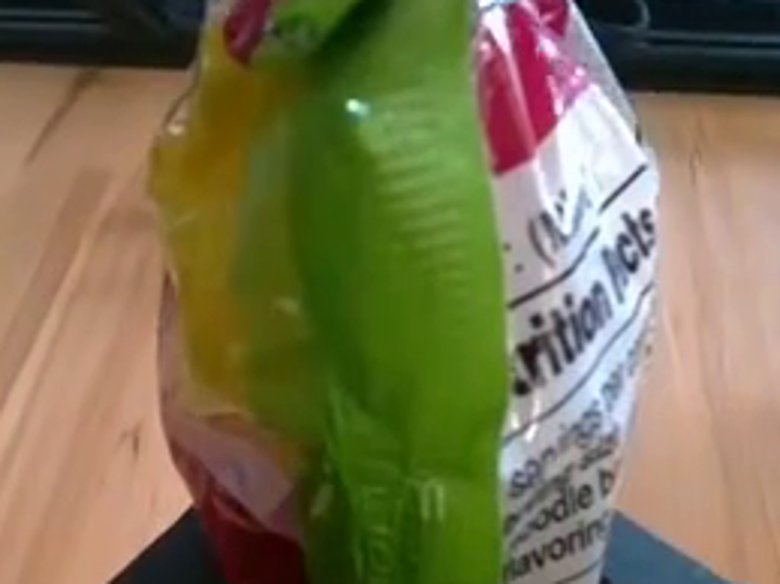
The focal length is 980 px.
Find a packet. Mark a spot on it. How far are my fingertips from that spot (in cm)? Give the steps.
Where the fingertips would meet: pixel (387, 523), depth ~ 10.9 cm
Packet: pixel (405, 176), depth ~ 6.1 cm
Forward = object depth - fingertip depth = 6.1 - 10.9 = -4.8 cm
Right of the fingertips ~ -0.4 cm
Down from the fingertips ~ -3.0 cm
Straight-line distance = sqrt(forward**2 + right**2 + down**2) = sqrt((-4.8)**2 + (-0.4)**2 + (-3.0)**2) = 5.7 cm
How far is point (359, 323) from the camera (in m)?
0.063
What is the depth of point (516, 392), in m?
0.065
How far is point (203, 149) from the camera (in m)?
0.068
